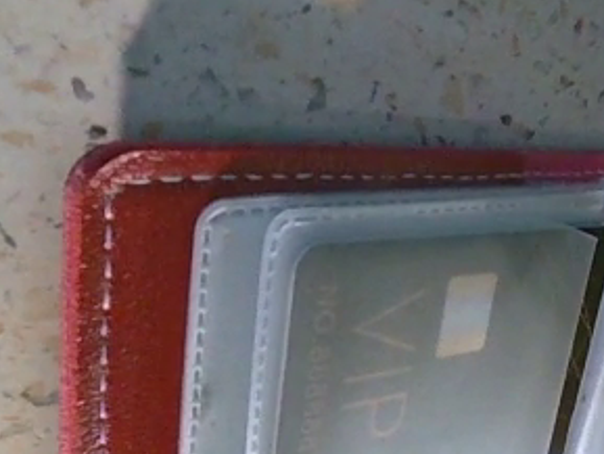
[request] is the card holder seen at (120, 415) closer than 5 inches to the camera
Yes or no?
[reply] yes
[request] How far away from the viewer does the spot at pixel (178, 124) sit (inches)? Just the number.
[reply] 3.3
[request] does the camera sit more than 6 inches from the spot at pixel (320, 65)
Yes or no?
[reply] no
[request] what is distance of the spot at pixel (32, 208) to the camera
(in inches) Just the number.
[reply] 3.1
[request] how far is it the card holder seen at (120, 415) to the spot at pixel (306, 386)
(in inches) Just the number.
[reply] 0.8
